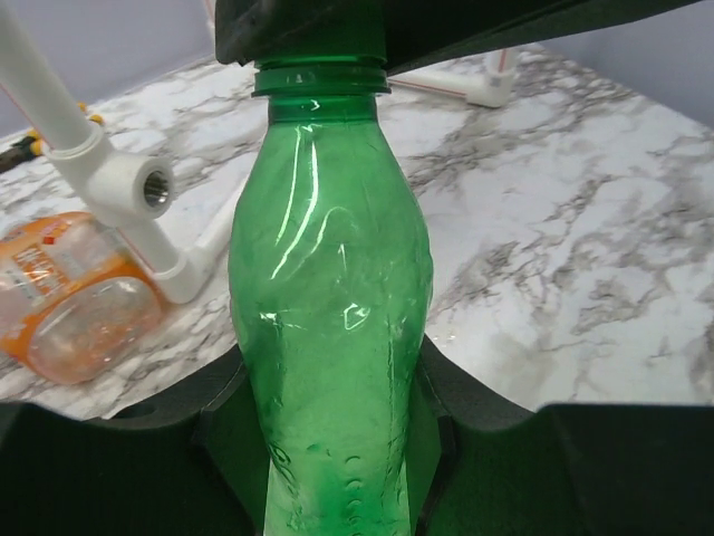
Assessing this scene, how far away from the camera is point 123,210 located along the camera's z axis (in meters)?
0.26

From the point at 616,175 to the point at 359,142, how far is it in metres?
0.46

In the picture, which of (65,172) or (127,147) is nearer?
(65,172)

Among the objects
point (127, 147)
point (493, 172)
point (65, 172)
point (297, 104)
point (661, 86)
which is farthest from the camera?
point (661, 86)

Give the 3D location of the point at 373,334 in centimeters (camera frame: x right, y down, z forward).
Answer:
(0.3, 1.3, 9.7)

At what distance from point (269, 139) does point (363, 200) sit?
0.085ft

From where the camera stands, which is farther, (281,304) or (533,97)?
(533,97)

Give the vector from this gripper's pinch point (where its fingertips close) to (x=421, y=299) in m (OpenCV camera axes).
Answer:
(0.021, -0.012, -0.043)

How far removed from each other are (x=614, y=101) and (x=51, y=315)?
2.046 feet

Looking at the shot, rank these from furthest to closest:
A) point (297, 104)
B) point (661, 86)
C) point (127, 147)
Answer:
point (661, 86), point (127, 147), point (297, 104)

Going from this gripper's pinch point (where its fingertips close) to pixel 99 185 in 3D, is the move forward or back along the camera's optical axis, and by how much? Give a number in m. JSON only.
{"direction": "forward", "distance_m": 0.104}

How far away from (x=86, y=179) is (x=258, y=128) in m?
0.30

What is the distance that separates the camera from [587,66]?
2.016 ft

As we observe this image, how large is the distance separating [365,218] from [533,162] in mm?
437

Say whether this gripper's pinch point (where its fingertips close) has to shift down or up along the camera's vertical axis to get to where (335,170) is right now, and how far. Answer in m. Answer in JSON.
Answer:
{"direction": "up", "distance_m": 0.041}

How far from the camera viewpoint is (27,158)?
50.8cm

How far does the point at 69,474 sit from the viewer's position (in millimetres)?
31

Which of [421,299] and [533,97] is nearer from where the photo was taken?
[421,299]

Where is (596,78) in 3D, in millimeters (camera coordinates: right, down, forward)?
(304, -251, 559)

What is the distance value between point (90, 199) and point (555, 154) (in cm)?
44.4

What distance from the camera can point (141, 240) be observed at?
0.31m

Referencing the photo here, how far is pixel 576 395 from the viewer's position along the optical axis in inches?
12.92

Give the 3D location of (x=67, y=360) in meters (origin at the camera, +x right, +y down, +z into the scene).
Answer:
(-0.218, 0.064, 0.322)

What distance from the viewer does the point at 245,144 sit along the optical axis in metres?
0.51

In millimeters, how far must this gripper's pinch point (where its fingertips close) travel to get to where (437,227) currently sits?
297

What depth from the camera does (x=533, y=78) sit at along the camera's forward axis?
0.56 m

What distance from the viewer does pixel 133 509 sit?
0.096 feet
